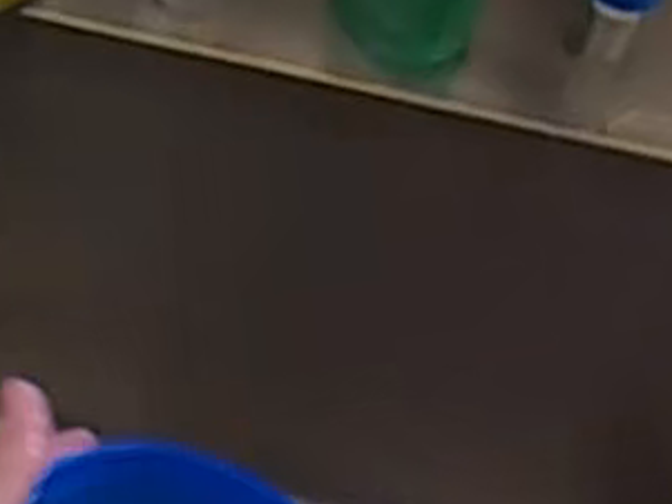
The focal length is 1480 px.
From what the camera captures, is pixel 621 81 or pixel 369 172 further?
pixel 369 172

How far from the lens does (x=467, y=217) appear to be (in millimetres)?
925

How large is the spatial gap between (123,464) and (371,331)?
0.508m

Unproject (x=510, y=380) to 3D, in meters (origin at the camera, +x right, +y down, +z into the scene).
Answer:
(0.108, 0.082, 0.986)

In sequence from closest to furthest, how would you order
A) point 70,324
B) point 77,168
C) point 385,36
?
point 385,36
point 77,168
point 70,324

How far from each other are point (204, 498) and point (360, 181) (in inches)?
17.63

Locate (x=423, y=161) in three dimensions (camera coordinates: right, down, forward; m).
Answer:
(0.050, -0.054, 0.902)

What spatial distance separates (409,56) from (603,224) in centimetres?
33.1

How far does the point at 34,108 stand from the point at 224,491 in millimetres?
402

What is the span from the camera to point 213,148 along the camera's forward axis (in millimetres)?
883

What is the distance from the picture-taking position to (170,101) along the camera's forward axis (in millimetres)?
860

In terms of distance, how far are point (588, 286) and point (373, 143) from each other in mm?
158

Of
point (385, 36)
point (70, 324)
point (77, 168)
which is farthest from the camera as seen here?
point (70, 324)

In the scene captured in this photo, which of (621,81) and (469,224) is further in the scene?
(469,224)

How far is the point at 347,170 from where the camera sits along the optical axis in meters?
0.906

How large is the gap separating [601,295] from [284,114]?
0.730 ft

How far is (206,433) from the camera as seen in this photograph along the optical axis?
3.326 feet

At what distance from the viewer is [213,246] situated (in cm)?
92.4

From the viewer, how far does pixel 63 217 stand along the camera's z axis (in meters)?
0.894

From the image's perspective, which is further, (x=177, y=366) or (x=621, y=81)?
(x=177, y=366)

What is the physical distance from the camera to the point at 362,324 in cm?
97.3

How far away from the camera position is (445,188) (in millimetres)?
912

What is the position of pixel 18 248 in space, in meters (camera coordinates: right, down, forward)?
(-0.197, -0.001, 0.910)
